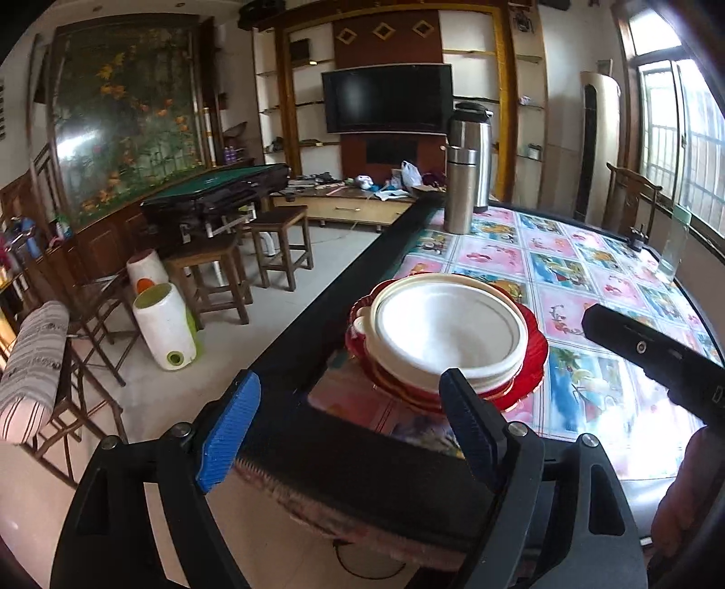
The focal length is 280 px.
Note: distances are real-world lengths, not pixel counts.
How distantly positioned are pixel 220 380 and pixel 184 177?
2517 mm

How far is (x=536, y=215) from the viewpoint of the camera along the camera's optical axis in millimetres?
676

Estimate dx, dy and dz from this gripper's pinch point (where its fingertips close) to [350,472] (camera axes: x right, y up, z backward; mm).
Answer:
(2, -99, -53)

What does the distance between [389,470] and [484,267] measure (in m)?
0.372

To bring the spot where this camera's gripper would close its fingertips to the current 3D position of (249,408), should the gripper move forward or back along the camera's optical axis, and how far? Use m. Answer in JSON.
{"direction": "back", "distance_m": 0.034}

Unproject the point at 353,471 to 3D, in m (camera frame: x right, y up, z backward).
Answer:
(0.004, -0.134, -0.183)

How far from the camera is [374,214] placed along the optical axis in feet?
7.837

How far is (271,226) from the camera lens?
5.082 ft

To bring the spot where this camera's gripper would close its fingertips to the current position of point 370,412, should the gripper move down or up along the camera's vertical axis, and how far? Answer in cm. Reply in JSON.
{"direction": "down", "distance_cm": 6.7}

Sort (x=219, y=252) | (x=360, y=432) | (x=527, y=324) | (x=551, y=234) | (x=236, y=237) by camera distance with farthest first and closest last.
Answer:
1. (x=236, y=237)
2. (x=219, y=252)
3. (x=551, y=234)
4. (x=527, y=324)
5. (x=360, y=432)

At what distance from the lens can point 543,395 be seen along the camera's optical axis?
0.218 m

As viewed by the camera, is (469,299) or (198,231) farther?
(198,231)

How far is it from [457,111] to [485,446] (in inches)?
30.11

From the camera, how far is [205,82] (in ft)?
7.441

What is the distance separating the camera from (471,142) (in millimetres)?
591

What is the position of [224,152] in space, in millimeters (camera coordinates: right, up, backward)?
(-1501, 1758, -2841)

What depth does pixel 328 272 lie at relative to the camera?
1897 millimetres

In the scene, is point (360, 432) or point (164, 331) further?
point (164, 331)

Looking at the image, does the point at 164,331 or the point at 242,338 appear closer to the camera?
the point at 164,331

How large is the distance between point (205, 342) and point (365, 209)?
1.727m

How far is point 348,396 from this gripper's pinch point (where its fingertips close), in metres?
0.131

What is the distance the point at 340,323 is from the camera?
33.6cm

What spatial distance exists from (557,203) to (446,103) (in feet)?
4.285

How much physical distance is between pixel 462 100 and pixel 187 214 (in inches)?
92.37

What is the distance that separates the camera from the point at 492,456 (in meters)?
0.063

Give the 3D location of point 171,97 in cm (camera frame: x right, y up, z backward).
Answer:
(-191.2, 216.0, -197.3)

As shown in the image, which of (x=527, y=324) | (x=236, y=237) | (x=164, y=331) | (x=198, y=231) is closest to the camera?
(x=527, y=324)
